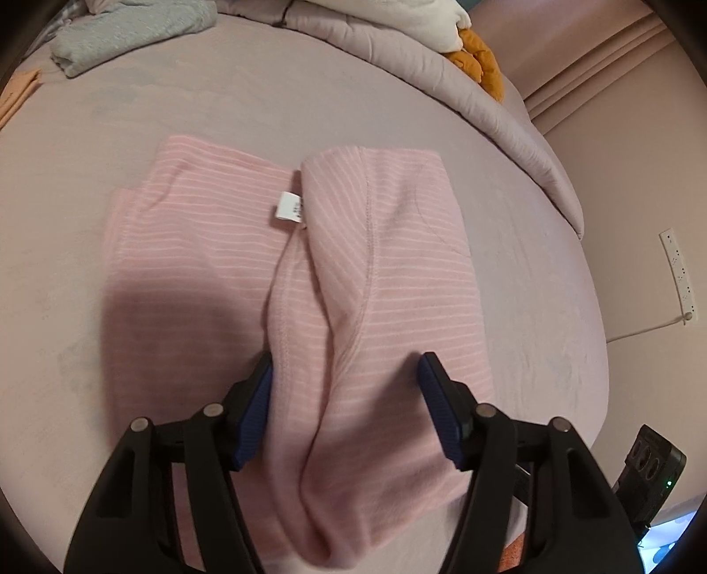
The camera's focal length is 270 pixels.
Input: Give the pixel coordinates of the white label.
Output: (287, 206)
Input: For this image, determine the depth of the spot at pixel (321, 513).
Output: 9.5 centimeters.
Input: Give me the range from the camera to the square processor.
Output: I'd need a view that shows the square processor, and this one doesn't.
